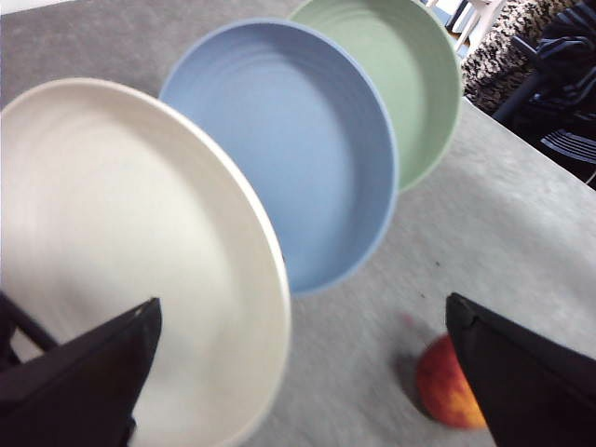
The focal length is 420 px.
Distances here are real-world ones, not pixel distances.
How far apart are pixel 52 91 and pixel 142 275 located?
0.11m

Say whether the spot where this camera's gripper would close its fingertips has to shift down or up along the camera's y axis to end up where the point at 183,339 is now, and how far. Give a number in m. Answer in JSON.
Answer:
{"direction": "down", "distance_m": 0.039}

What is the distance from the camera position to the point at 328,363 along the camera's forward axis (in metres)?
0.35

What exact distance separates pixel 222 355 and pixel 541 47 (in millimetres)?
1343

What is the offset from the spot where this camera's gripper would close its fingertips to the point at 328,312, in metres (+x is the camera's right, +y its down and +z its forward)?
(0.021, 0.053, 0.251)

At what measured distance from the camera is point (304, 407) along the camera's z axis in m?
0.33

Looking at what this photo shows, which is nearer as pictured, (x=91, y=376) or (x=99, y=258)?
(x=91, y=376)

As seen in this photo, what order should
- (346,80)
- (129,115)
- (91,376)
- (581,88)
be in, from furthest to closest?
(581,88) > (346,80) > (129,115) > (91,376)

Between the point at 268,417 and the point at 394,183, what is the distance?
0.632ft

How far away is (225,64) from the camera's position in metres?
0.32

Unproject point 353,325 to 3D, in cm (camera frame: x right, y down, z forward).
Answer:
(4.4, 9.2, 38.5)

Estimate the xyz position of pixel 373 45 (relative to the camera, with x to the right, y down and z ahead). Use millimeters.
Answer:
(66, -173, 409)

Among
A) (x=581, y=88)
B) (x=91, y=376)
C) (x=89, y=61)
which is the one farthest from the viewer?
(x=581, y=88)

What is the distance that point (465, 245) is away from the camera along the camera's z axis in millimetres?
505

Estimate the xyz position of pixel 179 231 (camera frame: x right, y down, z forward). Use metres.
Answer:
(-0.068, 0.004, 0.230)

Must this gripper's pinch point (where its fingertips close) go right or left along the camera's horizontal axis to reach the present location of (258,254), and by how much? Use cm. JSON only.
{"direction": "left", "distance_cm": 2.2}

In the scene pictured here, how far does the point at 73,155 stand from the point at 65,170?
12mm

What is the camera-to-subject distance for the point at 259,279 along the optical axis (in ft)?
0.67

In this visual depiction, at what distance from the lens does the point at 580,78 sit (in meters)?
1.14

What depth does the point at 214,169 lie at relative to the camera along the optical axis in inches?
7.82

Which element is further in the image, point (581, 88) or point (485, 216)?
point (581, 88)

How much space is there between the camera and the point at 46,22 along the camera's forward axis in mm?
485

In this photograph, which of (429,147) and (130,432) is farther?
(429,147)

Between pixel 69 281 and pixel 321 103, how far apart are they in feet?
0.67

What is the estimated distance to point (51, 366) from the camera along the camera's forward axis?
8.9cm

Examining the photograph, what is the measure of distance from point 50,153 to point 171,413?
0.17 meters

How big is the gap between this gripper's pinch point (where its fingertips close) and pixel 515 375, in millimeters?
60
